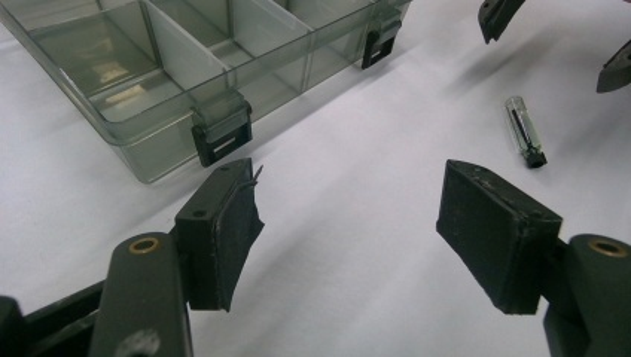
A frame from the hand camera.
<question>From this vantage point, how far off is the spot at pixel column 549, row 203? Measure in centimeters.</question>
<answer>Around 17.3 cm.</answer>
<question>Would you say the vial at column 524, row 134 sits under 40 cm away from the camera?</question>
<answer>Yes</answer>
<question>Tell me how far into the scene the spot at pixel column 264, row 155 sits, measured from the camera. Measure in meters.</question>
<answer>0.162 m or so.</answer>
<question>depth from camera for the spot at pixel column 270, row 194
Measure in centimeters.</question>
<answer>Estimated at 15.0 cm.</answer>
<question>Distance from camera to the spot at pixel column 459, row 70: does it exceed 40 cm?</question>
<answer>No</answer>
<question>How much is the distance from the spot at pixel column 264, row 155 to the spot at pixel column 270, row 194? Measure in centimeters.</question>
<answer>That's roughly 2.2 cm.</answer>
